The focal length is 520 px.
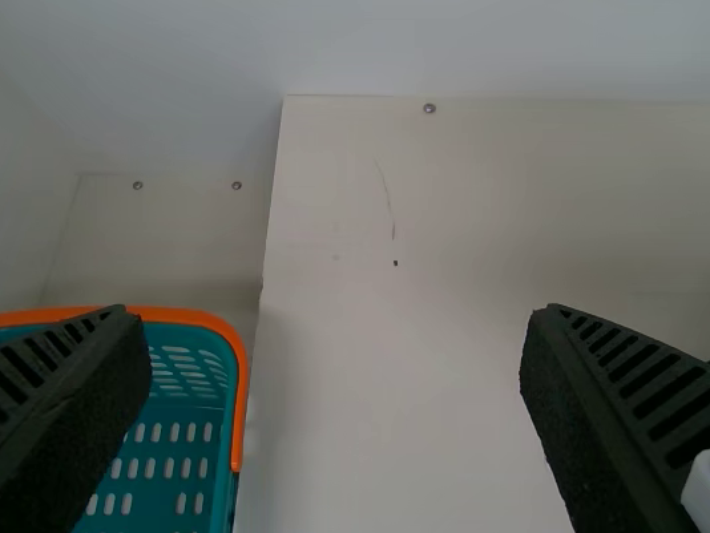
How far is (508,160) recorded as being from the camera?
565 mm

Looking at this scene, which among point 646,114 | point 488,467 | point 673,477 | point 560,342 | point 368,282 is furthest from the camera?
point 646,114

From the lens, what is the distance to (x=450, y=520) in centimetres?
39.8

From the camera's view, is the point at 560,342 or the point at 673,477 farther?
the point at 560,342

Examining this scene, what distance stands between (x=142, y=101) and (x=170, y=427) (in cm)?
38.3

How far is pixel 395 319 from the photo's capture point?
0.48 metres

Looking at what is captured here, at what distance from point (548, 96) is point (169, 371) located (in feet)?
1.70

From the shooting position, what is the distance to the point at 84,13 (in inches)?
20.91

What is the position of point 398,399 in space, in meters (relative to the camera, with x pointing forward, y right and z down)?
(0.443, 0.037, 0.114)

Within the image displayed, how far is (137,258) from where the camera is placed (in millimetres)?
677

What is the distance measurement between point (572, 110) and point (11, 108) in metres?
0.66

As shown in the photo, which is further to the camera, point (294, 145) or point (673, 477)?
point (294, 145)

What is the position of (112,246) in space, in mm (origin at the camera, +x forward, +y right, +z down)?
(686, -317, -26)

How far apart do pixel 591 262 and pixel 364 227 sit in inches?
8.92

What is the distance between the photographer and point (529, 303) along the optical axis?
0.48 m

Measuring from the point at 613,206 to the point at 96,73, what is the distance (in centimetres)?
58.8

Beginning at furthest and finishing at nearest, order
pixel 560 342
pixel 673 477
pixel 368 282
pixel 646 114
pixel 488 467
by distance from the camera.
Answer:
1. pixel 646 114
2. pixel 368 282
3. pixel 488 467
4. pixel 560 342
5. pixel 673 477

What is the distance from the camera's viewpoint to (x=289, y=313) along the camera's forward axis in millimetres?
485

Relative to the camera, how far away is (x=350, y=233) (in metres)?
0.53

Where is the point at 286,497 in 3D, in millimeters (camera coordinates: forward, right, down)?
(409, -54, 183)

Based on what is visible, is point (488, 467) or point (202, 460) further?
point (202, 460)

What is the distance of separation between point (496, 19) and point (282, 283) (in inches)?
13.52

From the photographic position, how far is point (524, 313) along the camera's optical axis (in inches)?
18.92
